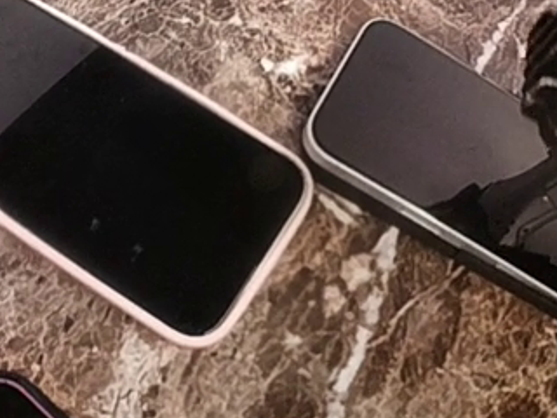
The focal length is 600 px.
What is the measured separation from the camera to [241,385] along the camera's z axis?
0.610 ft

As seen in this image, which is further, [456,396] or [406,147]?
[406,147]

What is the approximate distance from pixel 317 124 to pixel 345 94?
1.8 cm

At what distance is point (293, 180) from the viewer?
201 mm

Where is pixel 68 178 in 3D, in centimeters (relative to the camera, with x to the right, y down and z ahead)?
(-6.9, -1.0, 18.9)

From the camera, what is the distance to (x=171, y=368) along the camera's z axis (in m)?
0.184

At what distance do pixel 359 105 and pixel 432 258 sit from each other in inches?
2.46

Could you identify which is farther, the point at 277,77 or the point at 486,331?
the point at 277,77

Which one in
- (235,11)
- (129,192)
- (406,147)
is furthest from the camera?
(235,11)

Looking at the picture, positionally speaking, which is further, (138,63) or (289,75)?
(289,75)

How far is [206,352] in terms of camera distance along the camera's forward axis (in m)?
0.188

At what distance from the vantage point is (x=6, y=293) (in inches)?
7.20

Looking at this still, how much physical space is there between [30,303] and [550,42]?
6.61 inches

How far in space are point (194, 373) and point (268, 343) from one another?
26 mm

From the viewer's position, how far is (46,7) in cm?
21.0

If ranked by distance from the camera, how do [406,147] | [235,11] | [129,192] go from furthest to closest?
[235,11] → [406,147] → [129,192]

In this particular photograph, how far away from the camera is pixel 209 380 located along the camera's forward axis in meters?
0.185

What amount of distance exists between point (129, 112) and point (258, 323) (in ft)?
0.274

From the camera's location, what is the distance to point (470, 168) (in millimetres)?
217

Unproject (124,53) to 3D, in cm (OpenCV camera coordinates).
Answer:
(-5.6, -5.6, 20.8)

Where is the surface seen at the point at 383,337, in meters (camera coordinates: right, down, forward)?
(0.036, 0.044, 0.199)

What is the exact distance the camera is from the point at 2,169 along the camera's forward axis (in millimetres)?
186

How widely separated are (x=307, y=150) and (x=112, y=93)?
7.2 cm
